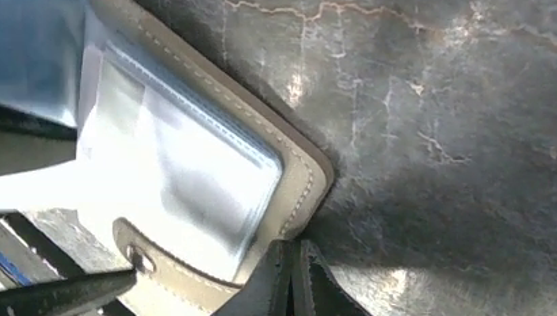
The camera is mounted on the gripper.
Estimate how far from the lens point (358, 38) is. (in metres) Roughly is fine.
It's roughly 0.10 meters from the lens.
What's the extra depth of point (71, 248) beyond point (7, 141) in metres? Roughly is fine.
Point (71, 248) sits 0.15 meters further back.
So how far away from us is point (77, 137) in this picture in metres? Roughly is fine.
Its depth is about 0.16 meters.
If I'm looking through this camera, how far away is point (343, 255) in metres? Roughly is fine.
About 0.14 meters from the camera.
